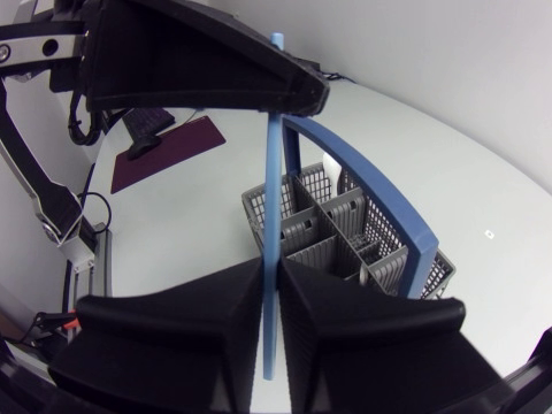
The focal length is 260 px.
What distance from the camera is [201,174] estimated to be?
59.0 cm

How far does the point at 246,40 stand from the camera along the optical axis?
2.43 inches

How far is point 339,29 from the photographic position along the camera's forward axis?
2.634ft

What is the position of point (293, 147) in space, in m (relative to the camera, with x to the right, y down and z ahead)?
(0.021, -0.071, 0.308)

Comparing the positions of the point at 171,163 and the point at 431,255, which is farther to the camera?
the point at 171,163

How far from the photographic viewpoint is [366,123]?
0.64 metres

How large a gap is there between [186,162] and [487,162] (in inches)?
29.41

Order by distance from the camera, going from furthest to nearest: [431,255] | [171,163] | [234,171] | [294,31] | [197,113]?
[294,31] > [197,113] > [171,163] > [234,171] > [431,255]

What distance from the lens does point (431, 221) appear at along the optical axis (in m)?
0.39

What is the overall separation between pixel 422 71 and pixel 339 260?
25.68 inches

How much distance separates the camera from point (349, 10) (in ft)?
2.30

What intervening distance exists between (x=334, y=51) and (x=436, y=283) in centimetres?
99.2

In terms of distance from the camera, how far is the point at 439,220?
0.38 m

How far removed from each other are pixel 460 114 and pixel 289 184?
56.8 cm

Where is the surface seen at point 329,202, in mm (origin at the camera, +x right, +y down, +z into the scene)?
(63, -4, 303)

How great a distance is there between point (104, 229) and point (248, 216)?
33.2 cm

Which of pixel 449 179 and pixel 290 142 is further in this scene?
pixel 449 179

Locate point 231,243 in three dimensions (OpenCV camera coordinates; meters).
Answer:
(-0.073, 0.060, 0.427)

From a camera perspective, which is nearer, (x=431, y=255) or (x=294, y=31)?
(x=431, y=255)

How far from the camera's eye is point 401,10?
52.4 cm

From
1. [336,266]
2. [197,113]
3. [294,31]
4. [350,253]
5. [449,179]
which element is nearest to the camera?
[350,253]

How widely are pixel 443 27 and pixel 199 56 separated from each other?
71.5 cm

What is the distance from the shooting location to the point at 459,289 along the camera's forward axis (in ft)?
0.95
